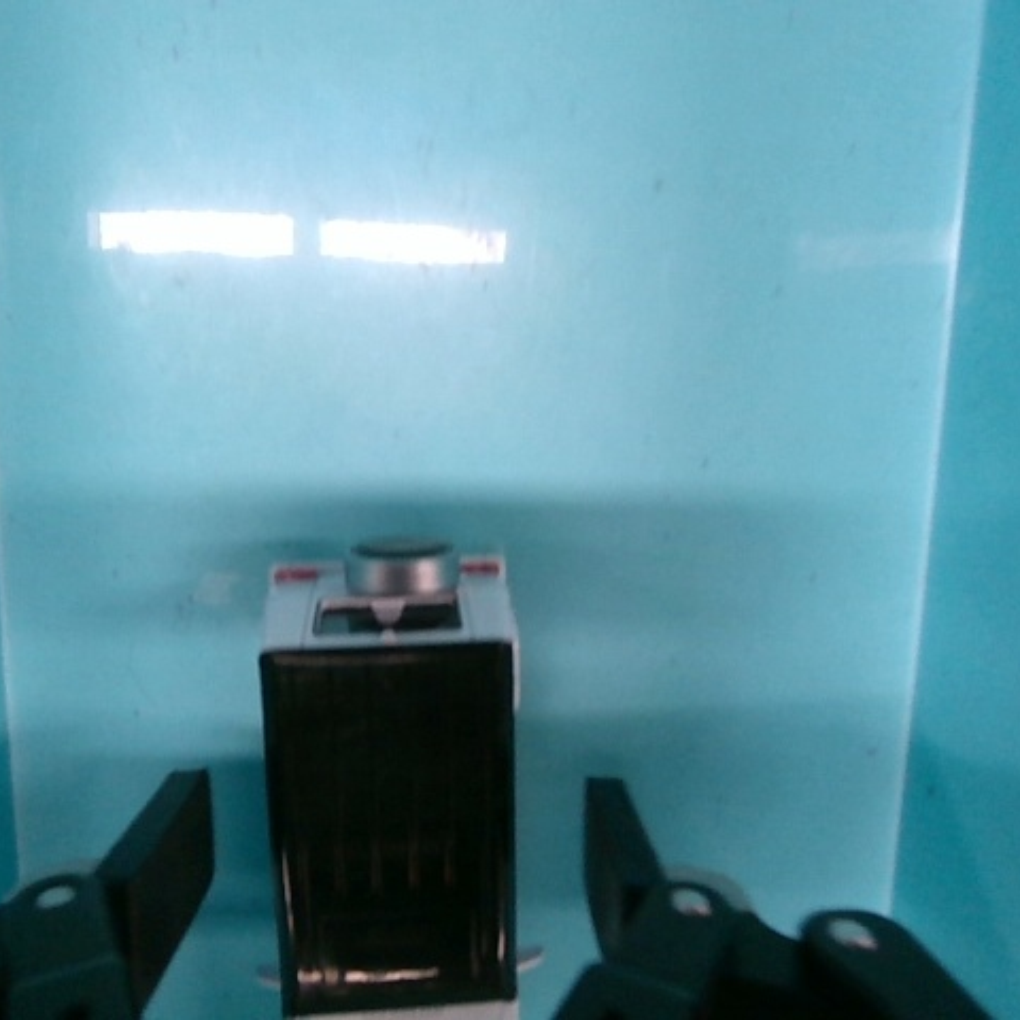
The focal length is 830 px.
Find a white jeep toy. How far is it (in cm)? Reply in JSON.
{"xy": [394, 819], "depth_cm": 14.3}
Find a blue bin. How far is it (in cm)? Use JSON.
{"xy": [453, 362], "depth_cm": 18.2}
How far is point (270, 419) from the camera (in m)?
0.181
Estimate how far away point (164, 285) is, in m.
0.175
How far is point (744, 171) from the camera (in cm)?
18.2
